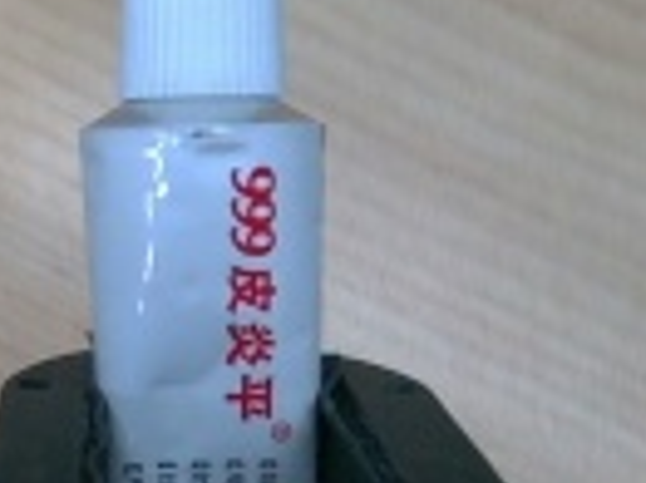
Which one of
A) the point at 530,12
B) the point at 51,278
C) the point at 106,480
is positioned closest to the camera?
the point at 106,480

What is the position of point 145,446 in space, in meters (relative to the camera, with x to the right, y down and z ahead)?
(-0.015, 0.018, 0.091)

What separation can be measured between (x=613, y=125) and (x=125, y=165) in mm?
122

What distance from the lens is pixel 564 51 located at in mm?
196

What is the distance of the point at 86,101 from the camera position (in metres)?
0.181

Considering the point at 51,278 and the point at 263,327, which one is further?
the point at 51,278

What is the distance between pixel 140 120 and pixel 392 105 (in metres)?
0.100

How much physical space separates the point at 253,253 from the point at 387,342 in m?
0.092

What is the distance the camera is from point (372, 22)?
192 millimetres

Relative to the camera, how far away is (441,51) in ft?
0.632

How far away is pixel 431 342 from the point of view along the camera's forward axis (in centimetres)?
18.3

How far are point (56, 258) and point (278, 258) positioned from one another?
0.300 feet

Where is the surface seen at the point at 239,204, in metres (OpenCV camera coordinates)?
(-0.007, -0.003, 0.092)

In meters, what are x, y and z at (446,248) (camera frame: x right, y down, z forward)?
(0.019, 0.002, 0.186)

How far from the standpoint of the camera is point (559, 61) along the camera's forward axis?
0.641 feet

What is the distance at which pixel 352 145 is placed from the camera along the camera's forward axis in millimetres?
187

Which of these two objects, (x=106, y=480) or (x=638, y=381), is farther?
(x=638, y=381)

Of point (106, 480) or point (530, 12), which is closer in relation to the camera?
point (106, 480)

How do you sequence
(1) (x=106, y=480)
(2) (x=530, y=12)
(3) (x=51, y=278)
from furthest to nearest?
(2) (x=530, y=12) > (3) (x=51, y=278) > (1) (x=106, y=480)

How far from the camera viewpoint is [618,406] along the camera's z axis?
18.6cm

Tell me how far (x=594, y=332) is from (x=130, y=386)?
0.372ft

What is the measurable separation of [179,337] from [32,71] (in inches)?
4.08

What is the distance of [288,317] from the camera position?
3.70 inches
